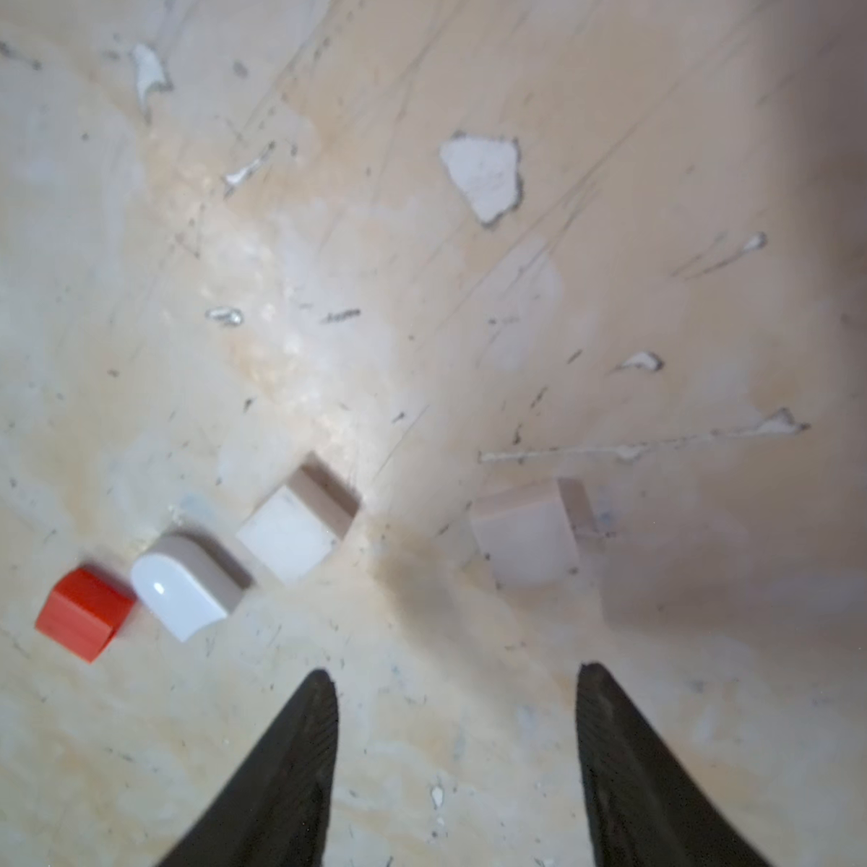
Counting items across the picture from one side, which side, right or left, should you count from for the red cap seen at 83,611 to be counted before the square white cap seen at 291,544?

Left.

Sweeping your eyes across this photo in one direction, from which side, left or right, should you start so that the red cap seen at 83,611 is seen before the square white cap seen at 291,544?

Left.

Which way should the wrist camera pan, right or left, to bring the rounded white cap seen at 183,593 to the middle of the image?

Left.

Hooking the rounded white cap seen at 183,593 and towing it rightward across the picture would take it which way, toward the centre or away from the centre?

Toward the centre.

